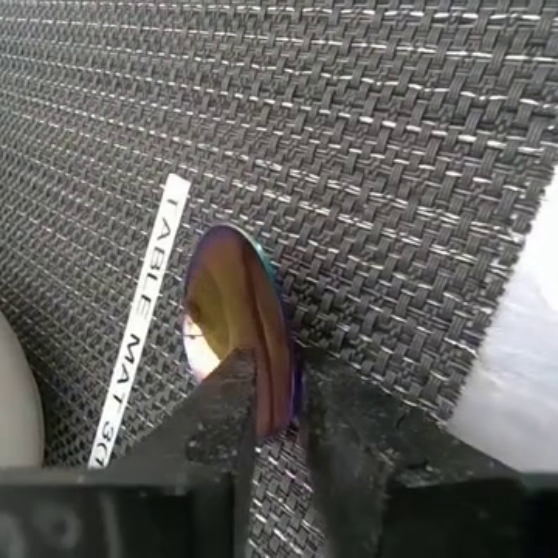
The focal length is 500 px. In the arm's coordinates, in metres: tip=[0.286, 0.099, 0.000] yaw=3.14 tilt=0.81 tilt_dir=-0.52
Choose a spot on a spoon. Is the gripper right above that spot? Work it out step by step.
Spoon: pixel (241, 318)
Spot straight below the gripper: (304, 361)
Offset right in the image ≈ -0.005 m
Offset up in the image ≈ 0.011 m
Image right, in the arm's axes = (cos(yaw), sin(yaw)) = (cos(3.14), sin(3.14)) = (-1.000, 0.002)
Image up, in the arm's axes = (-sin(yaw), cos(yaw)) = (-0.002, -1.000)
Move = offset right · image right + offset up · image up = -0.005 · (-1.000, 0.002) + 0.011 · (-0.002, -1.000) = (0.005, -0.011) m
Target = tip + move = (0.286, 0.099) + (0.005, -0.011) = (0.291, 0.088) m
Length of the move = √(0.005² + (-0.011)²) = 0.012 m
Lined up (within 0.02 m)? 0.012 < 0.02, so yes
